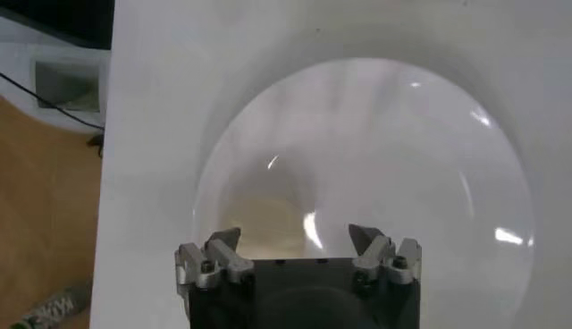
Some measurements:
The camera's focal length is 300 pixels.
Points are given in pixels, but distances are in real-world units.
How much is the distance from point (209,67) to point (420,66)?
0.214 metres
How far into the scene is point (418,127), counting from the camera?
0.288 metres
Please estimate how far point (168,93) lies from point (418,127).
0.250 metres
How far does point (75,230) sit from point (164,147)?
1.010 metres
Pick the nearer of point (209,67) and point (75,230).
point (209,67)
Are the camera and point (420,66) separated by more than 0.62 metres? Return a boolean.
false
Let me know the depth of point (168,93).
0.292 metres
